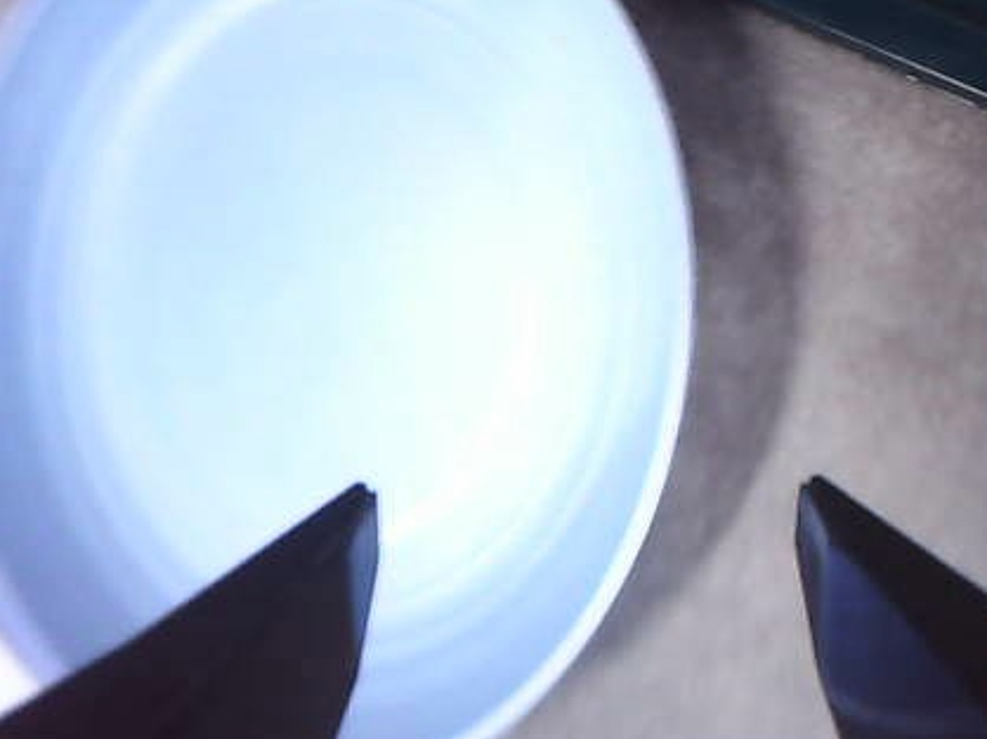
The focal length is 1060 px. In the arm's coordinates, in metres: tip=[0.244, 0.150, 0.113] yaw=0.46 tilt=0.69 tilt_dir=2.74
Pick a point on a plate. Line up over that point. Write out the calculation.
Plate: pixel (310, 289)
Going straight down, the gripper lands at: (799, 474)
Gap right in the picture: about -0.114 m
Gap up in the picture: about 0.038 m
Picture right, in the arm's axes = (cos(yaw), sin(yaw)) = (cos(0.46), sin(0.46)) = (0.896, 0.444)
Picture up, in the arm's axes = (-sin(yaw), cos(yaw)) = (-0.444, 0.896)
Move = gap right * picture right + gap up * picture up = -0.114 * (0.896, 0.444) + 0.038 * (-0.444, 0.896) = (-0.119, -0.017) m
Target = tip + move = (0.244, 0.150) + (-0.119, -0.017) = (0.125, 0.133) m
Length of the move = sqrt((-0.119)^2 + (-0.017)^2) = 0.120 m
Lined up already (within 0.02 m)? 0.120 >= 0.02, so no
